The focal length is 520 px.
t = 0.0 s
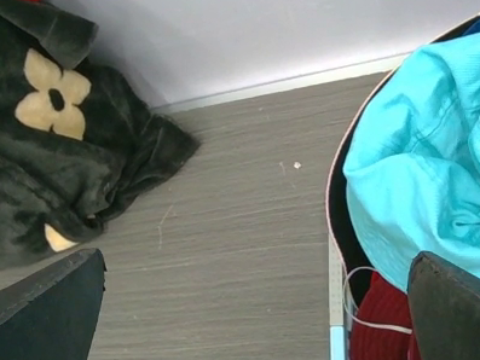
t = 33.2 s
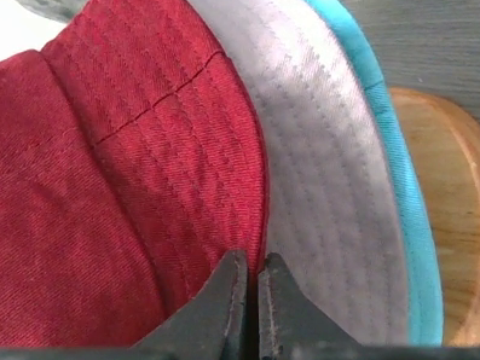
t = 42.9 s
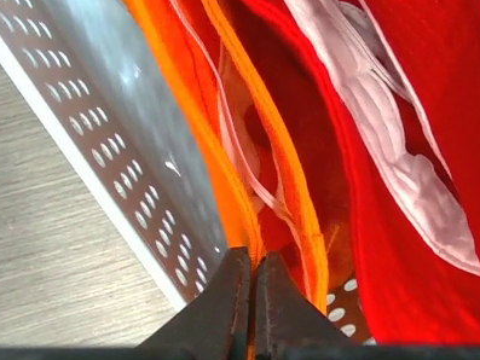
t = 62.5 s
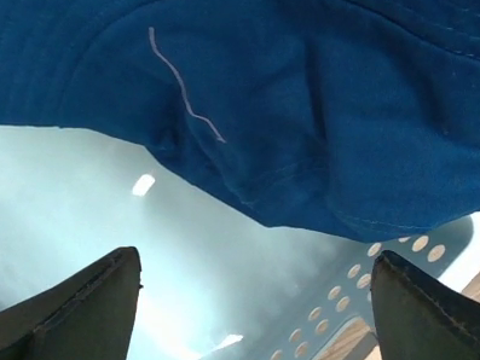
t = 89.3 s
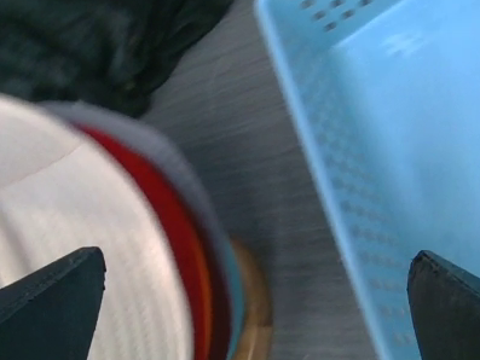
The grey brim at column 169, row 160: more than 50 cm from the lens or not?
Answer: No
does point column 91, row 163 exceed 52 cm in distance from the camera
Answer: No
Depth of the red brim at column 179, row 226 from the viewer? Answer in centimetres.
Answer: 29.0 cm
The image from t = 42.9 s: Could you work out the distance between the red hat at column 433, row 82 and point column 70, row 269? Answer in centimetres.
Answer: 21.7 cm
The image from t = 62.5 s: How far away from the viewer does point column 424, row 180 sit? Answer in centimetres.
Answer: 16.3 cm
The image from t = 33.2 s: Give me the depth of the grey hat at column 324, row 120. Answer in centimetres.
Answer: 15.1 cm
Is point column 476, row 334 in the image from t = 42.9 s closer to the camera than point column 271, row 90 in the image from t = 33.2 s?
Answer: No
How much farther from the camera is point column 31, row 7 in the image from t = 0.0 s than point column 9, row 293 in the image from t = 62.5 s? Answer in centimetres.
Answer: 21.2 cm
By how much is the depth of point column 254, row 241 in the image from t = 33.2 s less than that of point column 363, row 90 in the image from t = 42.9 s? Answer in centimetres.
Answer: 5.4 cm
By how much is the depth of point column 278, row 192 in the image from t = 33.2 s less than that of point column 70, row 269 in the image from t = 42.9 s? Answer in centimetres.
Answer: 13.7 cm
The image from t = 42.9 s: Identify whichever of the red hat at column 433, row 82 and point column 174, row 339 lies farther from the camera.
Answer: The red hat at column 433, row 82
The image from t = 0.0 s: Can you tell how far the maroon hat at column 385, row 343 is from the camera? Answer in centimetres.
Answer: 40.8 cm
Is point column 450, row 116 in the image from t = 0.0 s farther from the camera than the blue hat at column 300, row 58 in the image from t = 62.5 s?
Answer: Yes
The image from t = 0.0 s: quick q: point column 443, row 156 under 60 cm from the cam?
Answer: Yes
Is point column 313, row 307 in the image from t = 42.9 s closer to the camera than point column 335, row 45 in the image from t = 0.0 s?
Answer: Yes
